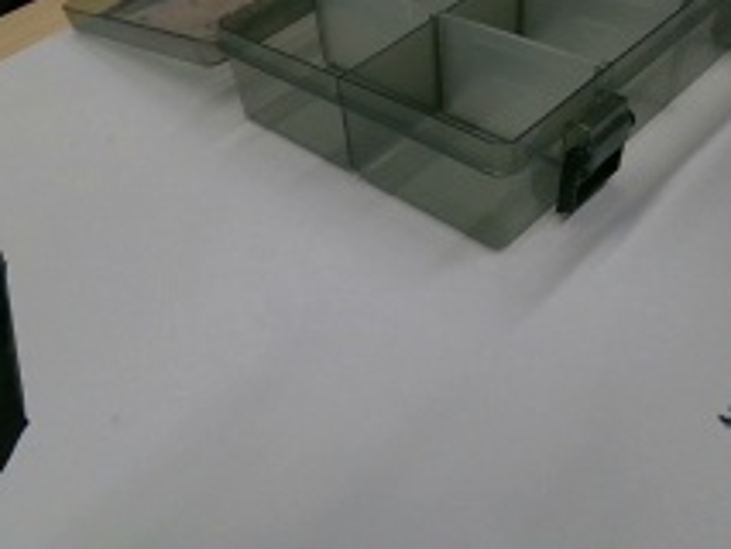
- farther from lens, pixel (712, 173) or pixel (389, 389): pixel (712, 173)
- farther from lens, pixel (550, 235) or pixel (379, 8): pixel (379, 8)
- farther from lens, pixel (530, 516) or pixel (670, 5): pixel (670, 5)
- camera-to-pixel (70, 289) distance: 23.9cm
